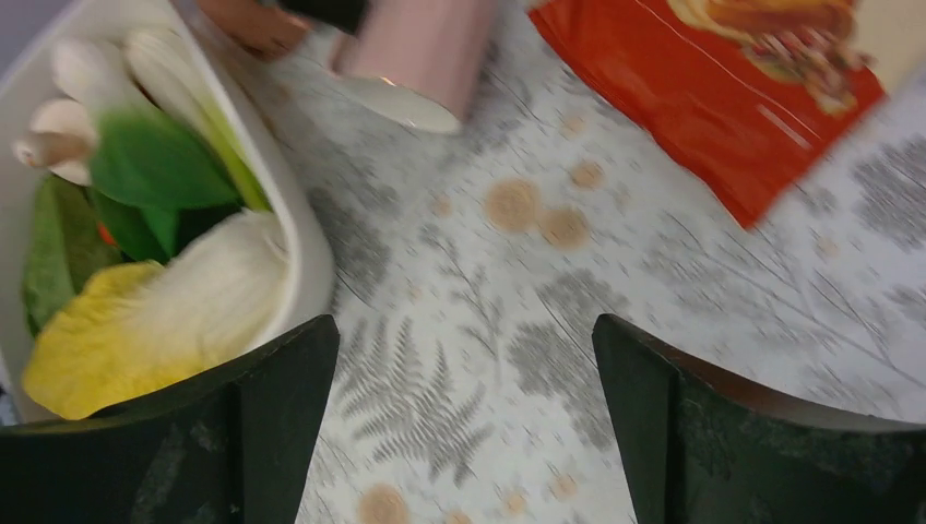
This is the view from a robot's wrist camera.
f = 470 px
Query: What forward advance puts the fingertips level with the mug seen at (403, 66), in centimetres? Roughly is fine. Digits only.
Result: 19
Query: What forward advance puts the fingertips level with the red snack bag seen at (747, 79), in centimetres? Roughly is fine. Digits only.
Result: 18
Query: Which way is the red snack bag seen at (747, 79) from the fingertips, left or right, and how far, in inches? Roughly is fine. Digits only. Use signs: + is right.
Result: 7
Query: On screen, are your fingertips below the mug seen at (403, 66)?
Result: yes
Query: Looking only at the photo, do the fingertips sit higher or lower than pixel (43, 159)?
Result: lower
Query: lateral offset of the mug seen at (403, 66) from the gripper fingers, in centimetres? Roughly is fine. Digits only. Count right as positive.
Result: -4
